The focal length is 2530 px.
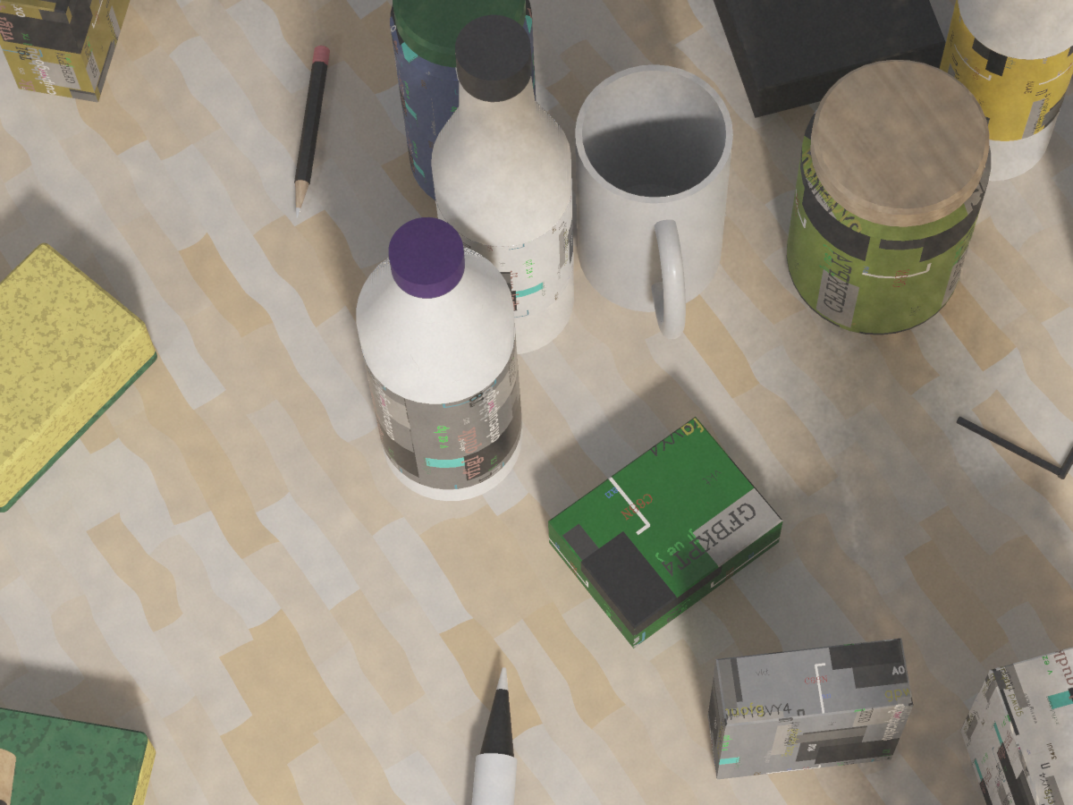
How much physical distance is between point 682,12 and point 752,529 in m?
0.290

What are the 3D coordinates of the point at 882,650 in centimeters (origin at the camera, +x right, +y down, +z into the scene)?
(14.3, 10.3, 104.7)

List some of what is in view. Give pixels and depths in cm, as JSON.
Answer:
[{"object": "box", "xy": [808, 707], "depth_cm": 103.9}, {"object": "pencil", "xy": [310, 123], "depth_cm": 124.2}]

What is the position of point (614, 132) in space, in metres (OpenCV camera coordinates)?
(0.036, -0.125, 1.172)

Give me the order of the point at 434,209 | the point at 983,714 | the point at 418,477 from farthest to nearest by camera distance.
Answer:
the point at 434,209
the point at 418,477
the point at 983,714

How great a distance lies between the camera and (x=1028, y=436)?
1178mm

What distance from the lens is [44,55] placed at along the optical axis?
4.011 ft

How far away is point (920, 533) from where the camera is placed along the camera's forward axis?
1.160 m

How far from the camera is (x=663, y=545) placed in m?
1.128

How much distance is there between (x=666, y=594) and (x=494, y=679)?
0.290 ft

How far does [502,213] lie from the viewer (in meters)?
1.069

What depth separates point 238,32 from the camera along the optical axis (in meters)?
1.272

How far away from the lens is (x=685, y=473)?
114.1 centimetres

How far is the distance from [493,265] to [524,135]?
60mm

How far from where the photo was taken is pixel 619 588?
1.121m

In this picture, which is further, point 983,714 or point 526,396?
point 526,396

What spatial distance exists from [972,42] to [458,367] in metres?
0.286

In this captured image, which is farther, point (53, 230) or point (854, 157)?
point (53, 230)
